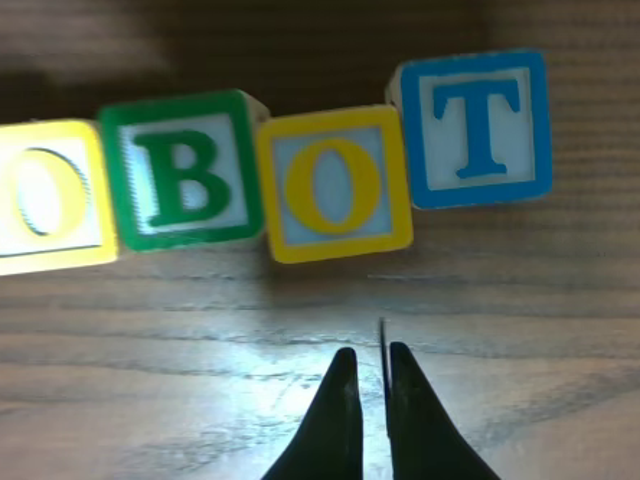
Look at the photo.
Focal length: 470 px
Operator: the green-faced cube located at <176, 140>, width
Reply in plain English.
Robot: Maybe 2.9 centimeters.
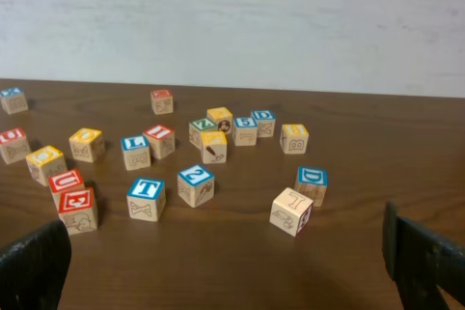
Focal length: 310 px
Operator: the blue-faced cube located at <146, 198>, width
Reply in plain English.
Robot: Maybe 3.8 centimeters.
